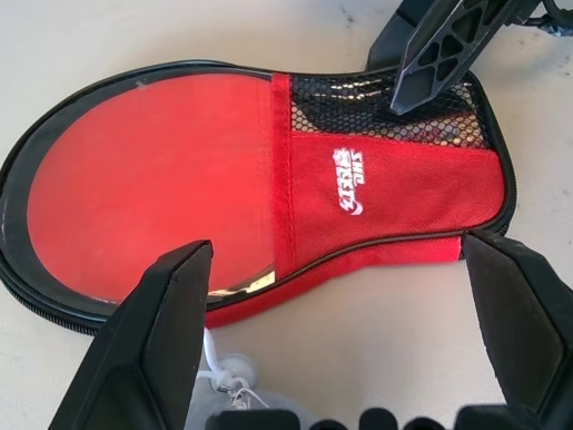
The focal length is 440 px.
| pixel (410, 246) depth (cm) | 21.8 |
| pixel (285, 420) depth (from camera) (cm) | 6.7 |
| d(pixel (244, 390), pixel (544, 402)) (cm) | 13.9 |
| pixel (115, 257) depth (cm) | 23.0 |
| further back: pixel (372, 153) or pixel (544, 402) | pixel (372, 153) |
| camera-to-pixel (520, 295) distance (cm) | 8.9 |
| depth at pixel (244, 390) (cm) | 19.2 |
